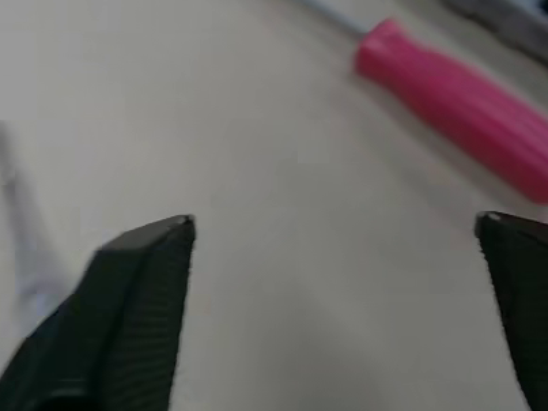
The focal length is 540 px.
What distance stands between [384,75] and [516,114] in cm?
4.8

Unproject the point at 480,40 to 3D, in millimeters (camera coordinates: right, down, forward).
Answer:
(84, -67, 209)

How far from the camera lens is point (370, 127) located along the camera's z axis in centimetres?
19.9

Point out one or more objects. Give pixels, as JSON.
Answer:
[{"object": "clear screwdriver", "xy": [18, 226]}]

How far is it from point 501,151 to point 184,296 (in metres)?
0.122

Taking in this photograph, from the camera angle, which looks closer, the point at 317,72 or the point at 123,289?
the point at 123,289

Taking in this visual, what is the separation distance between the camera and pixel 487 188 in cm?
18.5

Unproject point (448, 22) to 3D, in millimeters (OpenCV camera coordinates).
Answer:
(72, -75, 213)

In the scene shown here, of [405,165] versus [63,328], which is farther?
[405,165]

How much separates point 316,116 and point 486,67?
7.1 cm

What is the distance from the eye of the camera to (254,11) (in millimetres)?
222

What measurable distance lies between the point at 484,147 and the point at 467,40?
0.059 meters

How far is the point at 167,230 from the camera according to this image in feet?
0.294

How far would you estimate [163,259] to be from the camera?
0.273 feet

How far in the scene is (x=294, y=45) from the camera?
21.5cm

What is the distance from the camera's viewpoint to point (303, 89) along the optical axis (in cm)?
20.7

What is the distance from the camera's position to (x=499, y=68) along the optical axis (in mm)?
204
